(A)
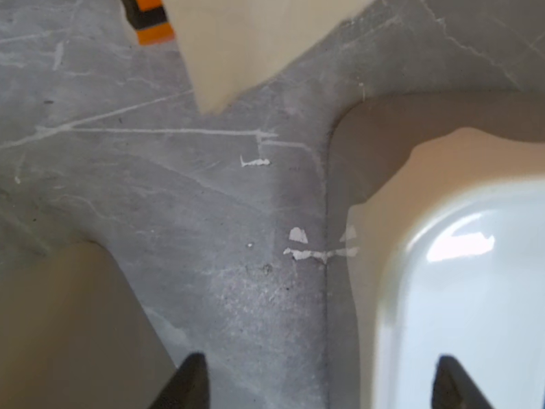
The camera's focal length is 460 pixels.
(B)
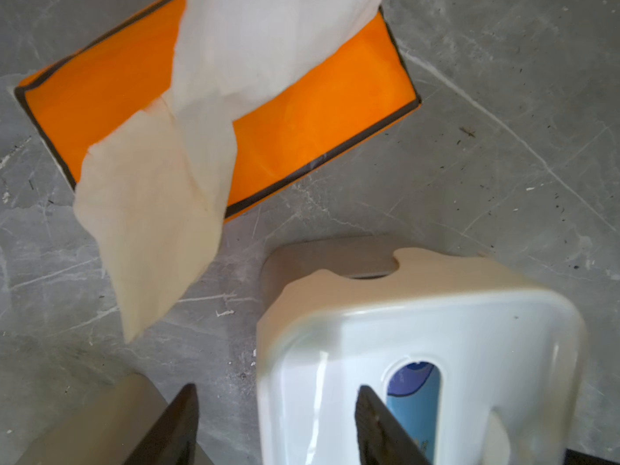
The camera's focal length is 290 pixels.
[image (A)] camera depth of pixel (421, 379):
13.2 cm
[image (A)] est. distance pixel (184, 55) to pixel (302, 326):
17.9 cm
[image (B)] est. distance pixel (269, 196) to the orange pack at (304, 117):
3.4 cm
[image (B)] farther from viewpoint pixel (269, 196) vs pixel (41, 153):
pixel (41, 153)
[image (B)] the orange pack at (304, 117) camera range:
12.3 cm
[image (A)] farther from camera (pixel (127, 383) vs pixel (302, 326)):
pixel (302, 326)
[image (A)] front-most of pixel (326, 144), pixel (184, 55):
pixel (184, 55)
